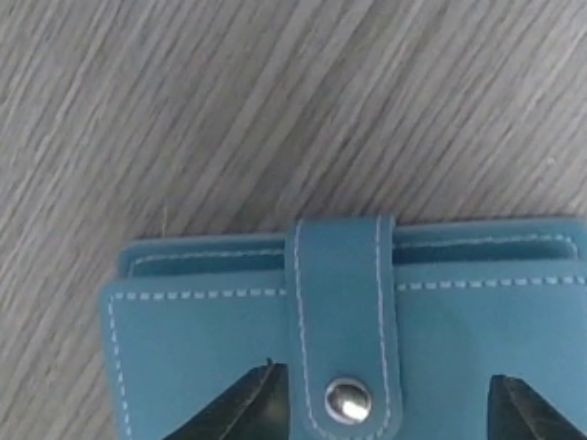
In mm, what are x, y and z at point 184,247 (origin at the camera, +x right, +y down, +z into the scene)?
(-23, 7, 187)

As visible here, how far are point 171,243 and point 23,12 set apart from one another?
0.191 ft

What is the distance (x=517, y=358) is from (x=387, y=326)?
0.089ft

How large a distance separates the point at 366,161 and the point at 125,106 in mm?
54

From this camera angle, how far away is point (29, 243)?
0.20 metres

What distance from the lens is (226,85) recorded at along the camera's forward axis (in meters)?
0.18

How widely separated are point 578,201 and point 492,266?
2.8 cm

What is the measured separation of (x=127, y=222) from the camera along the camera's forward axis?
195 mm

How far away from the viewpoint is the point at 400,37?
17.4 centimetres

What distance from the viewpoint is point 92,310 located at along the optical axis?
0.20m

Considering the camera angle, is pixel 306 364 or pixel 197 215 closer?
pixel 306 364

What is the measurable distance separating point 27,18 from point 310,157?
68 millimetres

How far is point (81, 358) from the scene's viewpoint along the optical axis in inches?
8.05

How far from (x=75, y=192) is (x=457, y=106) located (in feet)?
0.29

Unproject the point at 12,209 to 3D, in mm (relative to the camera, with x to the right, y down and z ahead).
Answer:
(-64, -2, 200)

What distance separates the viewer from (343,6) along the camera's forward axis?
6.91 inches

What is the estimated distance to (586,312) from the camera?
15.7 centimetres

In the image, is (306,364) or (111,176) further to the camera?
(111,176)

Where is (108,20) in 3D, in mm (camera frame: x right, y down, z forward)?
(-38, -42, 187)

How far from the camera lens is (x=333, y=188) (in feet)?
0.60
